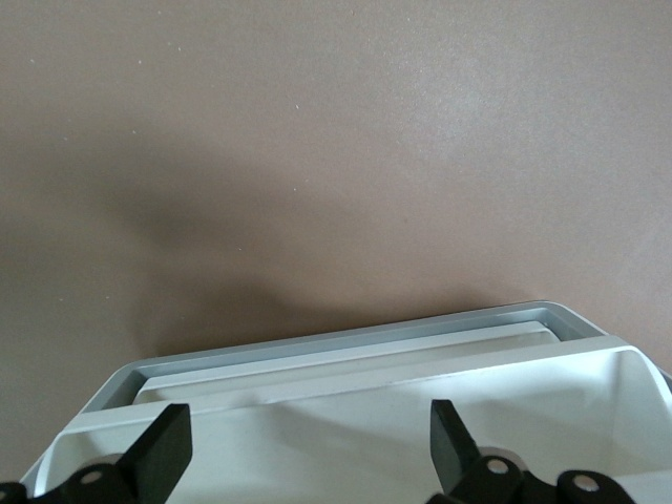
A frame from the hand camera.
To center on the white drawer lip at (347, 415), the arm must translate right.
